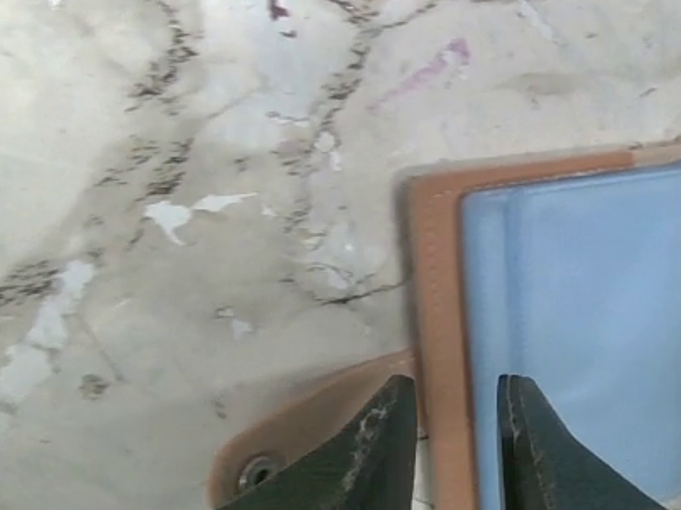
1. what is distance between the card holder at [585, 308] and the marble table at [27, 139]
About 12.3 cm.
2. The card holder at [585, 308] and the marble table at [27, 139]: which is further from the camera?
That's the card holder.
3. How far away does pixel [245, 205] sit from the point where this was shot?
I'd say 16.0 cm.
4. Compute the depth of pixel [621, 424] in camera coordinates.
18.4 cm, roughly.
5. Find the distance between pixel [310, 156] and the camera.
About 16.1 cm from the camera.
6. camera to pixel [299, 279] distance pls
16.6 cm.
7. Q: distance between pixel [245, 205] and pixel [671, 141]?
roughly 10.8 cm
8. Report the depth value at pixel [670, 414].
Somewhere near 18.8 cm.
